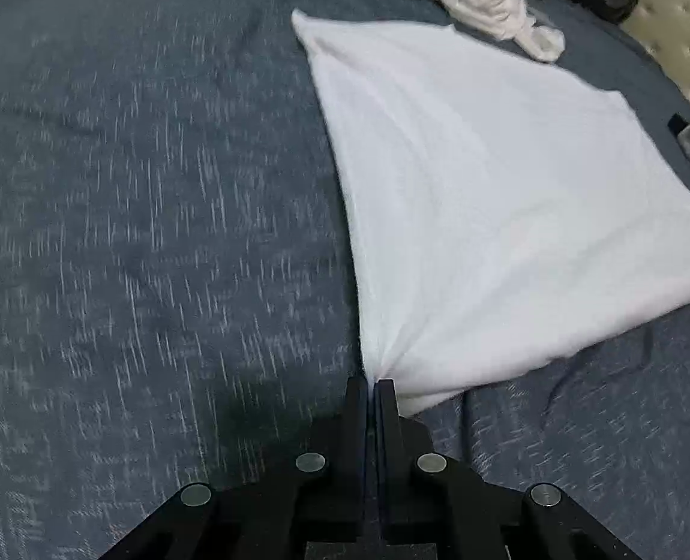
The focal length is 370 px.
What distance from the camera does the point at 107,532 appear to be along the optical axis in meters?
0.104

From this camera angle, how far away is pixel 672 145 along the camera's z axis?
0.444 metres

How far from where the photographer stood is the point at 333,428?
93 mm

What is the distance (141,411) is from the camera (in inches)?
5.22

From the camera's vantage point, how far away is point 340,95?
0.231 m

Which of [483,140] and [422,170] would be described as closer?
[422,170]

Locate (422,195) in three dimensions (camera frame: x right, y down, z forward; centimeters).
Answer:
(4.4, -4.9, 20.8)

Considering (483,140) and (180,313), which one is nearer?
(180,313)

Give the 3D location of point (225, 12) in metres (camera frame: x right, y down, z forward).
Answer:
(-0.115, -0.250, 0.271)

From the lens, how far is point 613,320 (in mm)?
207

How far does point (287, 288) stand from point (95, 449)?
0.117 metres

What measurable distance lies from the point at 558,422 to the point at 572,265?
0.353 feet

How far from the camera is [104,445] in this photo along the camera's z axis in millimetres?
121

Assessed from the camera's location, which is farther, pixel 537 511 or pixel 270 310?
pixel 270 310

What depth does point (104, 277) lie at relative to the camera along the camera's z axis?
15.1cm

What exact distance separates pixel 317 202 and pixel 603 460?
0.228m

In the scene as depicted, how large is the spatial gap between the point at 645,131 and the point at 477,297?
54.0cm
